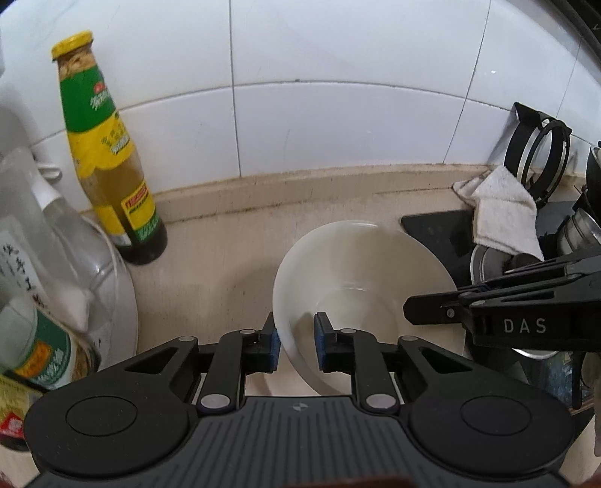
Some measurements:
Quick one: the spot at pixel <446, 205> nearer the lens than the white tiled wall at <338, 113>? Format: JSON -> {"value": false}
